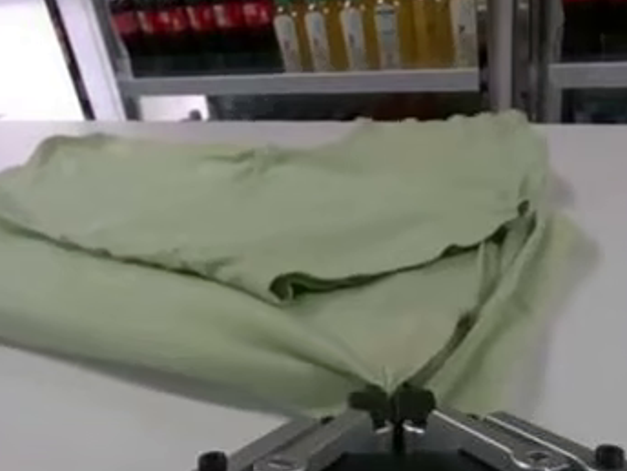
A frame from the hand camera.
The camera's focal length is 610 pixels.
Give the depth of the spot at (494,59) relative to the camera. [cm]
Close to 93.1 cm.
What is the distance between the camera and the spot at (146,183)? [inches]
21.7 in, roughly.
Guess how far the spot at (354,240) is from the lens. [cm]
It's 38.1 cm away.
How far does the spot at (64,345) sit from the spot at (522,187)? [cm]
~29.9 cm
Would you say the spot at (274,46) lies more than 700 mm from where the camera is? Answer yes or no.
Yes.
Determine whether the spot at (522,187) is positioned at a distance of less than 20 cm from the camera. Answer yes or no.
No.
